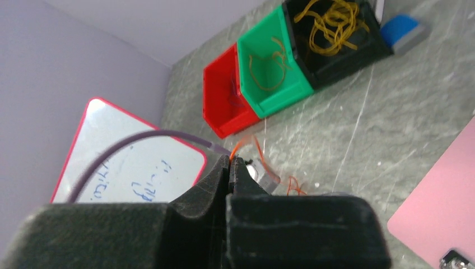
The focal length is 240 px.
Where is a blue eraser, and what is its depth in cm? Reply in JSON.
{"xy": [404, 33], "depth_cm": 33.7}
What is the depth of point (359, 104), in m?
0.378
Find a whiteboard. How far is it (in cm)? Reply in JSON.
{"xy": [152, 171], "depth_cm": 57.1}
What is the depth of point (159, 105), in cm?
93.2
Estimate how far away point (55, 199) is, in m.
0.595
